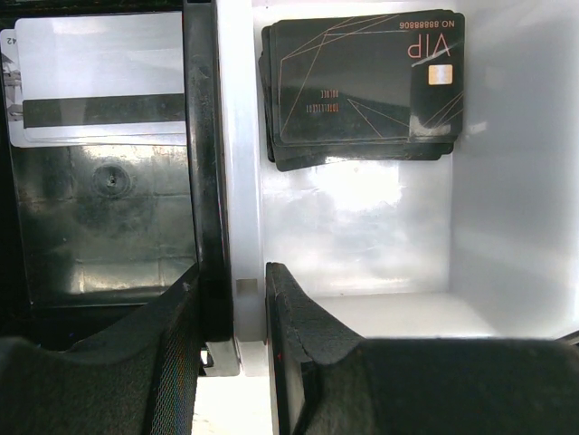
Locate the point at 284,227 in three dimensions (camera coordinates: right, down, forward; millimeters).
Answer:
(-3, 5, 201)

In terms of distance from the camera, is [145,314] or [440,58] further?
[440,58]

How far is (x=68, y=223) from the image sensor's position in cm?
18.8

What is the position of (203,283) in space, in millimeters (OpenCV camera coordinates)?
(-27, 21, 121)

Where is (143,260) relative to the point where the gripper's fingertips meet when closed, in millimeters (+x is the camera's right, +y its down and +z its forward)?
(-54, 2, 46)

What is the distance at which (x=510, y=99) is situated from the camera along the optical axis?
16.3 cm

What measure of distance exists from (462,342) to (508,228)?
0.152 meters

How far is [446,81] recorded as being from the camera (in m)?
0.189

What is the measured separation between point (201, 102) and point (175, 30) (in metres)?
0.088

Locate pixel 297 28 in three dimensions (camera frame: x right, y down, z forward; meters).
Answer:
(0.003, -0.085, 0.179)

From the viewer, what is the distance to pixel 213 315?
4.84 inches

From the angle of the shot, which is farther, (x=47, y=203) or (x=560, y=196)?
(x=47, y=203)

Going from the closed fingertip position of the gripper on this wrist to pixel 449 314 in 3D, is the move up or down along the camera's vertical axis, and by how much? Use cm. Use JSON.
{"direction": "down", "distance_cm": 2.5}

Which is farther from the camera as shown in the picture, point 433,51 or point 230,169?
point 433,51

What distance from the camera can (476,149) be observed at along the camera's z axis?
0.186 meters

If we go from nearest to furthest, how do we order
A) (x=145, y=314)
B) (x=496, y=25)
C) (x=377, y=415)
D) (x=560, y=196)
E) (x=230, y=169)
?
(x=377, y=415) < (x=145, y=314) < (x=230, y=169) < (x=560, y=196) < (x=496, y=25)

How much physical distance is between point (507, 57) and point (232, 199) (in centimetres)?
12.8

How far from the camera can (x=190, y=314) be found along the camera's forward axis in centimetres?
9.7

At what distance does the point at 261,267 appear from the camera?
0.400ft

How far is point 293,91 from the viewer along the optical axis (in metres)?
0.182

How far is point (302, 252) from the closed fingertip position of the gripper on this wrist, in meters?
0.062

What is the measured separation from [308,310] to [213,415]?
0.147 m

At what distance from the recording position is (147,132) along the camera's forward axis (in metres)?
0.186

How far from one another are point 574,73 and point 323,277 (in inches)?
5.10

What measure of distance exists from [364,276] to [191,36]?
0.144 meters

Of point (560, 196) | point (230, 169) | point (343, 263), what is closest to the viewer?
point (230, 169)

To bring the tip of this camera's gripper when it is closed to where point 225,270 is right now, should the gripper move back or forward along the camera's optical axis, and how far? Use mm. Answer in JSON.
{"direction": "back", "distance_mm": 27}
